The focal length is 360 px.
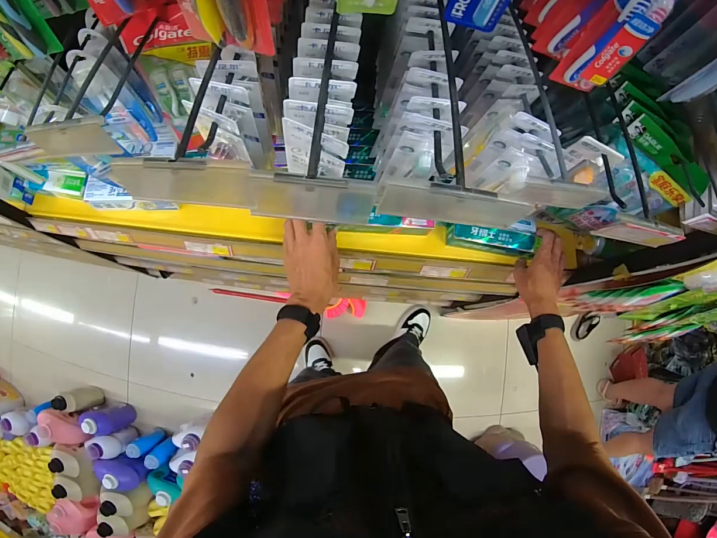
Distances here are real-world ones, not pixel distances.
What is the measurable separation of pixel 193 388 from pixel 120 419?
1.076ft

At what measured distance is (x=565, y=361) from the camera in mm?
431

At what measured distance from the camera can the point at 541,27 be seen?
0.689ft

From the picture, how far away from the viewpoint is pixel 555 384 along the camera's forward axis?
41.8 centimetres

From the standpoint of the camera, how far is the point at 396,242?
59.2cm

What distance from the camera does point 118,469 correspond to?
2.984 ft

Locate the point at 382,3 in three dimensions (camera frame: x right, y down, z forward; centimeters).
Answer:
(1.7, -17.3, 18.9)

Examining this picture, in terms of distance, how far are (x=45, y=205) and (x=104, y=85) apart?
16.04 inches

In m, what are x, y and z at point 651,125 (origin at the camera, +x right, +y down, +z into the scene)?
(0.338, -0.153, 0.284)

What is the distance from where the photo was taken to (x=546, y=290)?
0.505m

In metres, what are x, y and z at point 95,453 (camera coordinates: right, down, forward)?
(-0.868, 0.649, 0.852)

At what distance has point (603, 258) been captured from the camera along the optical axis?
669mm

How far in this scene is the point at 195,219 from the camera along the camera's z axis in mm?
563

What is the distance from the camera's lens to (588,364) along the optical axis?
138.8 centimetres
